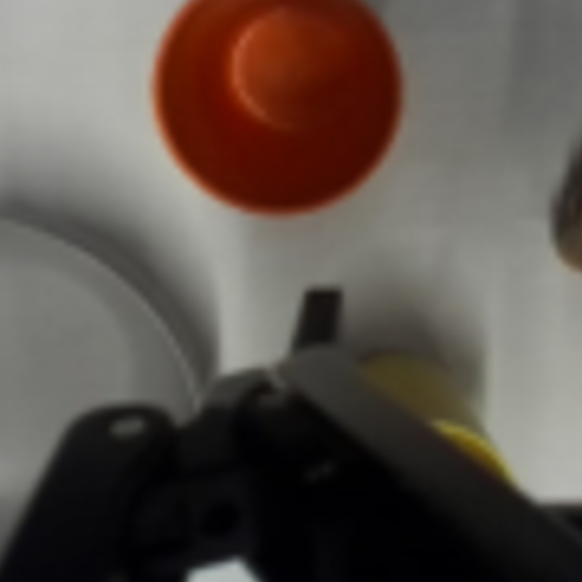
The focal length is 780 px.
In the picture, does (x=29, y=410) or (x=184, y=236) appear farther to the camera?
(x=29, y=410)

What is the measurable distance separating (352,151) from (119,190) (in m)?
0.110

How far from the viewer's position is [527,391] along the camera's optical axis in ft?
1.201

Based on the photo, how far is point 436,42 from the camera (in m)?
0.314

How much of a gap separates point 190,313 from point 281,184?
9.7 centimetres

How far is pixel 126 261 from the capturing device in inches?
13.51

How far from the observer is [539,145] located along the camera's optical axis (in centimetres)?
32.6

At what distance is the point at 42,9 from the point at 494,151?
0.195 m

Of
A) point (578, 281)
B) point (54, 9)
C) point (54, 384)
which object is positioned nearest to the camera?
point (54, 9)

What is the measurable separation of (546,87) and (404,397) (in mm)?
144

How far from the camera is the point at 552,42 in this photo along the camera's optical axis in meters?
0.310

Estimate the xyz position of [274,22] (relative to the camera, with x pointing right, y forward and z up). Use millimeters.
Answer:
(-7, 312, 109)

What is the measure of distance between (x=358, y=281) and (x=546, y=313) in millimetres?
88

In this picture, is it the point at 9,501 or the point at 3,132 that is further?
the point at 9,501

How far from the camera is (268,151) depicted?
0.313m

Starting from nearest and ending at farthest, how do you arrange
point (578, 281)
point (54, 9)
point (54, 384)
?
point (54, 9), point (578, 281), point (54, 384)

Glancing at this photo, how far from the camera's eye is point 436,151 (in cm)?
33.0

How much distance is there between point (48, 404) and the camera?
377 mm

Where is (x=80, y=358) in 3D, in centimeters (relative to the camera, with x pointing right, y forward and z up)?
(-9.2, 36.9, -2.9)

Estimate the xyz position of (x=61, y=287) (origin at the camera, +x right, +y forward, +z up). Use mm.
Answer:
(-98, 358, 3)

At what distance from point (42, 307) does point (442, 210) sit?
0.180 metres

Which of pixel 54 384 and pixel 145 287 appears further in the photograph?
pixel 54 384

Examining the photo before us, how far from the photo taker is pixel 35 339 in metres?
0.367
